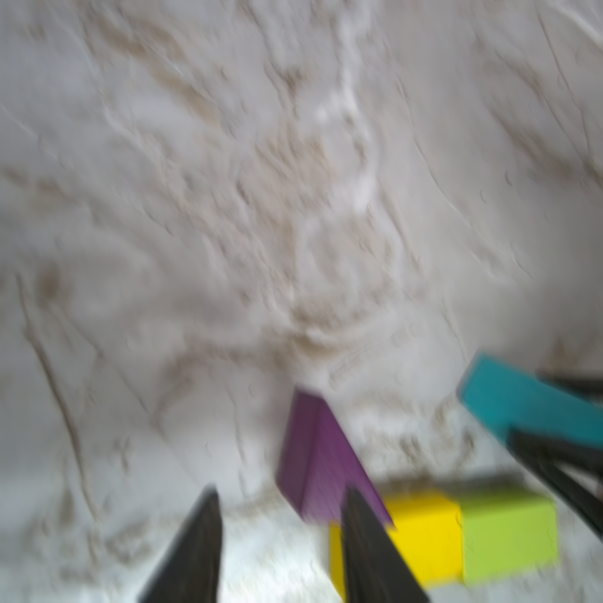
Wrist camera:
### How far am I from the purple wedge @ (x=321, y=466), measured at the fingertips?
Around 31 millimeters to the purple wedge @ (x=321, y=466).

